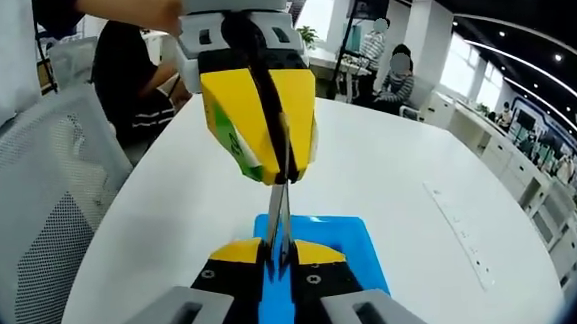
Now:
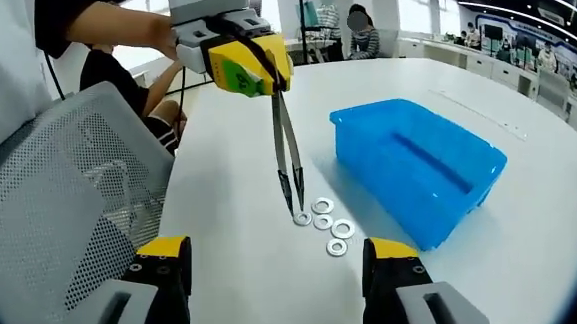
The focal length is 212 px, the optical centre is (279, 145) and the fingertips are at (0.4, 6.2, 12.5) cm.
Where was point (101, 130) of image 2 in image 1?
[69, 132]
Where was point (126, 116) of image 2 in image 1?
[95, 120]
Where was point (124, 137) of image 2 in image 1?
[89, 141]
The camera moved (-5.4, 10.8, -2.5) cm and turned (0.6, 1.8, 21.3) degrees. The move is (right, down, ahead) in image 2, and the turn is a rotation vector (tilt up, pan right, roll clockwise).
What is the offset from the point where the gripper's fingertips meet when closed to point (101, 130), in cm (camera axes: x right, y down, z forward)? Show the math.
Same point in image 1: (69, 132)
Lens distortion: too large to triangulate
Depth by eye ≈ 19.8 cm
Right of the camera ≈ -22.5 cm
Down from the camera ≈ -1.9 cm
Offset = (right, down, depth) − fingertips = (-22.5, -1.9, 19.8) − (0.4, 6.2, 12.5) = (-22.9, -8.1, 7.3) cm
If I closed now, would that point be between the fingertips? no
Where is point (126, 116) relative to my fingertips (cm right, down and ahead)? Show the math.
Same point in image 1: (95, 120)
Lens distortion: too large to triangulate
Depth by eye ≈ 23.4 cm
Right of the camera ≈ -21.0 cm
Down from the camera ≈ -4.0 cm
Offset = (right, down, depth) − fingertips = (-21.0, -4.0, 23.4) − (0.4, 6.2, 12.5) = (-21.4, -10.2, 10.9) cm
If I closed now, would that point be between the fingertips? no
